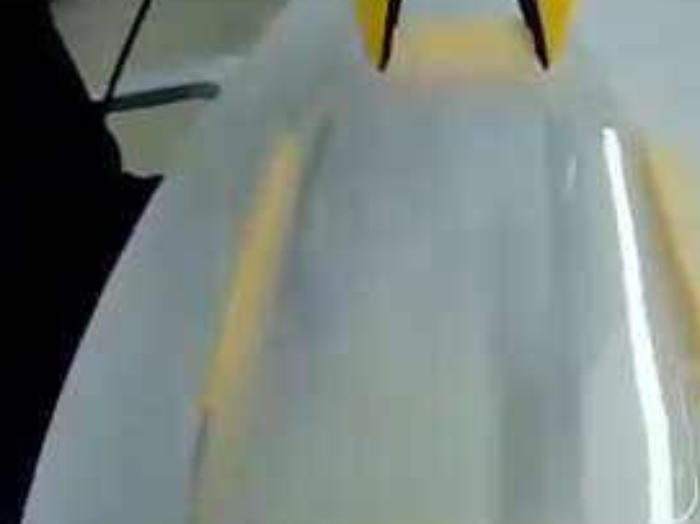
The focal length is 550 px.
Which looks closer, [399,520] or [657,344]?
[399,520]

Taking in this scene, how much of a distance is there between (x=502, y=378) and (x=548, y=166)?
0.434ft

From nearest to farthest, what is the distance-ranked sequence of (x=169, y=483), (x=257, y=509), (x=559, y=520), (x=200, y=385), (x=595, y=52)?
(x=559, y=520) → (x=257, y=509) → (x=169, y=483) → (x=200, y=385) → (x=595, y=52)

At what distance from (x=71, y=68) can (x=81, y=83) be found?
0.080ft

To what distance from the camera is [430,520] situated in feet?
0.60

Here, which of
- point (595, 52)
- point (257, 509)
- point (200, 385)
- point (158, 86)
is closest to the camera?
point (257, 509)

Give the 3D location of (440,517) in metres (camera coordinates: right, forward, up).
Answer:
(0.031, 0.184, -0.094)

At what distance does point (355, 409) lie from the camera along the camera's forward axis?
8.47 inches

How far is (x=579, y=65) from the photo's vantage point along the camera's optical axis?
1.299 ft

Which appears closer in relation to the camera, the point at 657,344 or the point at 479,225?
the point at 657,344

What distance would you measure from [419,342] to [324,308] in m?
0.05

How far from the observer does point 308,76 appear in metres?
0.41

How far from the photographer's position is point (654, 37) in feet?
1.43

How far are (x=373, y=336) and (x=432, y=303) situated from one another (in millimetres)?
31

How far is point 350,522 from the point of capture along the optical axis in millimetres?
188

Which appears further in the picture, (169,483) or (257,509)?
(169,483)

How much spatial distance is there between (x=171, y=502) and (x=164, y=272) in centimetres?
13.3

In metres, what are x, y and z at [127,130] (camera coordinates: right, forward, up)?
(-0.887, 1.994, 0.540)

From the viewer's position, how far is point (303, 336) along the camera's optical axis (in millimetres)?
238

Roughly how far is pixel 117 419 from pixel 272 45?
0.35 m

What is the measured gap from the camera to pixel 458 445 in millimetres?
200

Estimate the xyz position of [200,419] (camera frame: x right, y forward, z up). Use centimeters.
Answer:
(-7.1, 23.9, -6.9)

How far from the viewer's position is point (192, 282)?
292 millimetres
